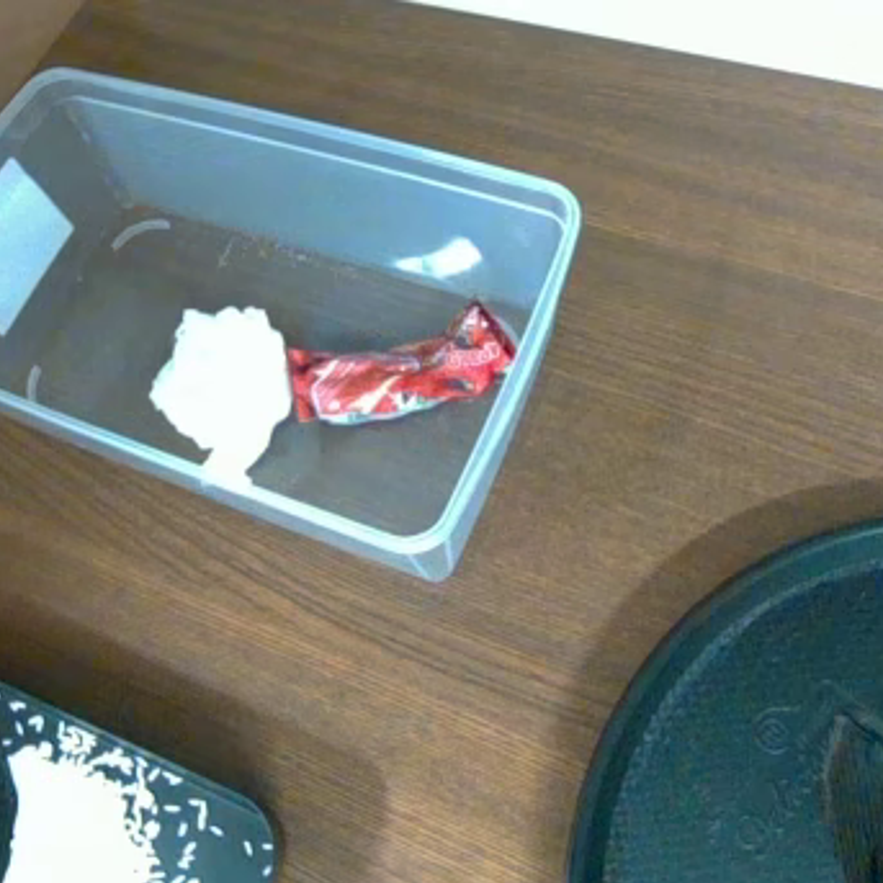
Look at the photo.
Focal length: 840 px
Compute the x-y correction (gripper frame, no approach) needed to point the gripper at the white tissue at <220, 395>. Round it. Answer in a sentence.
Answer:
The in-plane displacement from the gripper axis to the white tissue at <220, 395> amounts to 11cm left and 9cm down.
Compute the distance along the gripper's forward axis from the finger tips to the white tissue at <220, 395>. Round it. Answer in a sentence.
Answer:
Counting only the direction the gripper points, the white tissue at <220, 395> is ahead of the jaw tips by 34cm.
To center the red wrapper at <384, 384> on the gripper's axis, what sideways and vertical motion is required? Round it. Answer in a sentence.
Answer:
To line the gripper up with the red wrapper at <384, 384> in its own frame, it should move 2cm left and 8cm down.
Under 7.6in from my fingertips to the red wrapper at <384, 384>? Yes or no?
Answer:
no
